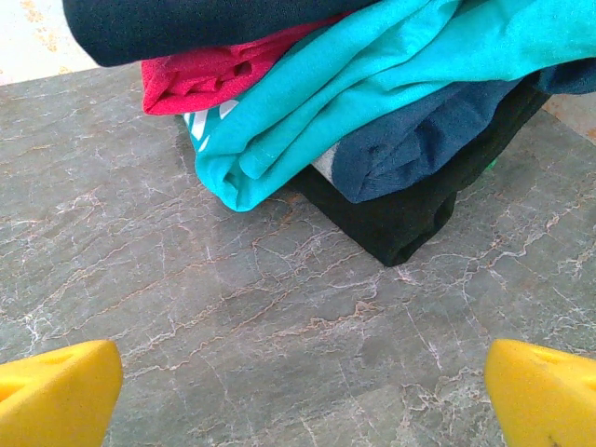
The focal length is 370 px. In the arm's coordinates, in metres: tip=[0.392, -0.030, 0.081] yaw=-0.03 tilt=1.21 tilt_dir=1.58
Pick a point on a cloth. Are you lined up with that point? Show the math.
Cloth: at (389, 225)
Going straight down, the gripper lands at: (317, 426)
Gap right in the image: about 0.039 m
Gap up in the image: about 0.081 m
Image right, in the arm's axes = (cos(yaw), sin(yaw)) = (cos(-0.03), sin(-0.03)) = (1.000, -0.030)
Image up, in the arm's axes = (-sin(yaw), cos(yaw)) = (0.030, 1.000)
Move = gap right * image right + gap up * image up = 0.039 * (1.000, -0.030) + 0.081 * (0.030, 1.000) = (0.041, 0.080) m
Goal = tip + move = (0.392, -0.030) + (0.041, 0.080) = (0.433, 0.050) m
Distance to move = sqrt(0.041^2 + 0.080^2) = 0.090 m
Lined up (within 0.02 m)? 0.090 >= 0.02, so no
